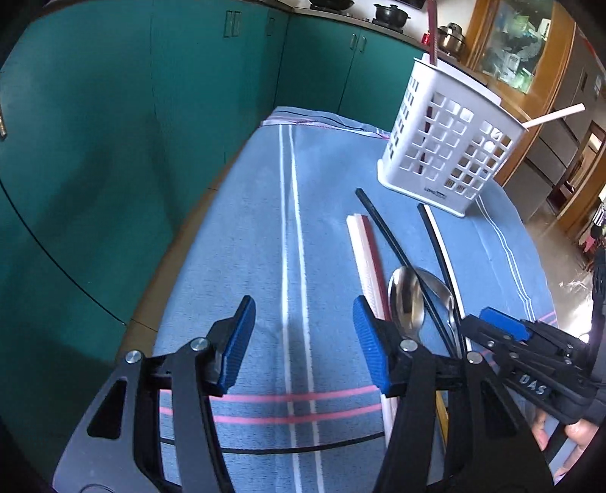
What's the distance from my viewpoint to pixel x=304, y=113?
35.1 centimeters
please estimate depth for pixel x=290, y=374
12.7 centimeters
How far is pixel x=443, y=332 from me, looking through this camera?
15.8 centimeters
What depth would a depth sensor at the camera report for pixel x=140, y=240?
49.3 centimeters
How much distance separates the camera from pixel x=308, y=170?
25.3 centimeters
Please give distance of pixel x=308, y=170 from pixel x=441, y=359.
22.8 centimeters
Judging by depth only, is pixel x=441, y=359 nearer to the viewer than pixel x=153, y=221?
yes
